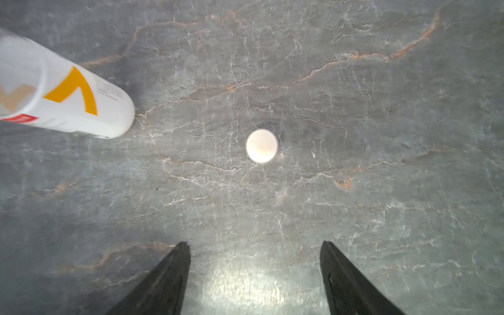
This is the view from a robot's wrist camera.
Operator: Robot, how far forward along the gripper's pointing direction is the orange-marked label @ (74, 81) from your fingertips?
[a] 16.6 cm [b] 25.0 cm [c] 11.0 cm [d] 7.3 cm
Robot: c
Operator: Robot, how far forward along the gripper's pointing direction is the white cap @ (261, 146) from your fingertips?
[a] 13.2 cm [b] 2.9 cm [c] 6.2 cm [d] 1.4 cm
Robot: a
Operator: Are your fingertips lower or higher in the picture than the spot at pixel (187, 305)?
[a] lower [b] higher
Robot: b
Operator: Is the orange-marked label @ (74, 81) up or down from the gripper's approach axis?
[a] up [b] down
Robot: a
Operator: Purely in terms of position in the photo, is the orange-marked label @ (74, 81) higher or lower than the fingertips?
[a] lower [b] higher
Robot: b
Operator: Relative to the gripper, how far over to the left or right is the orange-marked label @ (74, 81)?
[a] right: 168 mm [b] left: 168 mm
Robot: b
